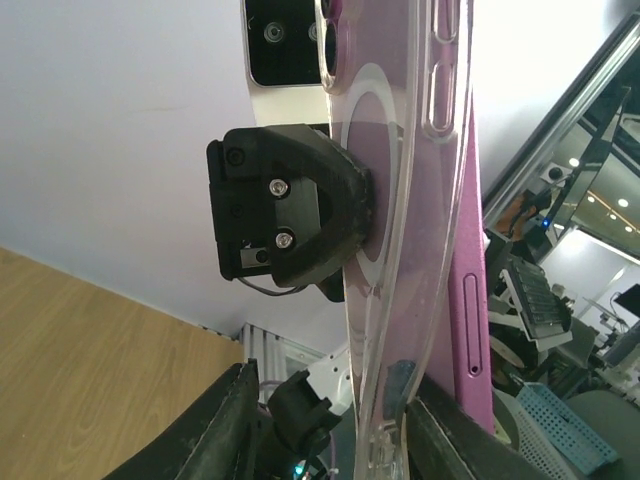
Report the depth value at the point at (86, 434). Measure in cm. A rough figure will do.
44 cm
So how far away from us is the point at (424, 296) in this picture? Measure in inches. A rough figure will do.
3 in
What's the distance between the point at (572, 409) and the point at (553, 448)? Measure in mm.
336 mm
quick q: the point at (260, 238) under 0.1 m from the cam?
no
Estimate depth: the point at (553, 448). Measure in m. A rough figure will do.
1.11 m
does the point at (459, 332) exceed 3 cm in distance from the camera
yes
